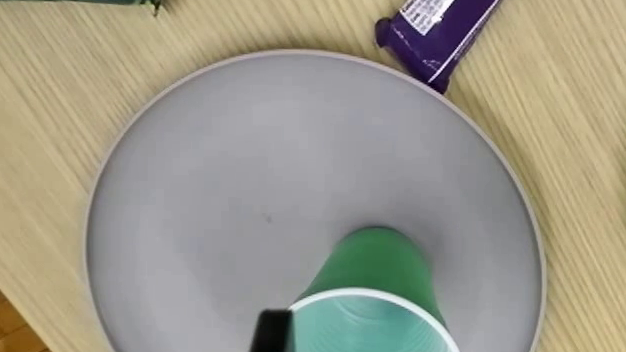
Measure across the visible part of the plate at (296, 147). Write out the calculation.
True size ≈ 25.8 cm
Opposite edges: (88, 215), (542, 260)
Size in the image = √((542 − 88)² + (260 − 215)²) = 456 px
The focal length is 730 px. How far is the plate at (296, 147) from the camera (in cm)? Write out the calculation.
Distance from the camera = focal length × true size / size in the image = 730 × 25.8 / 456 = 41.3 cm
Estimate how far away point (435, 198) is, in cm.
39.4
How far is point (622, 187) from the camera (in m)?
0.38
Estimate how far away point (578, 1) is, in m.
0.35
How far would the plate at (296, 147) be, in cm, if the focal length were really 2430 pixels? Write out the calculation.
Distance from the camera = focal length × true size / size in the image = 2430 × 25.8 / 456 = 137.5 cm
